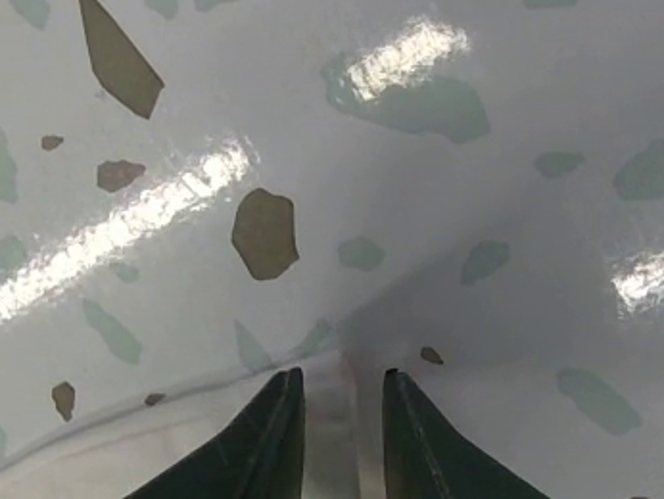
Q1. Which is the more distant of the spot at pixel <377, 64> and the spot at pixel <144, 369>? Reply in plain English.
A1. The spot at pixel <144, 369> is the farther one.

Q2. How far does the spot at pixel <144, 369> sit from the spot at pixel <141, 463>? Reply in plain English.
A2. 2.6 centimeters or so.

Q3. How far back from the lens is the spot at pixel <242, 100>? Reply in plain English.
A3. It's roughly 14.9 centimeters from the lens.

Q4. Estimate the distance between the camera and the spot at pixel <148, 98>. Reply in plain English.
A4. 15.3 centimeters.

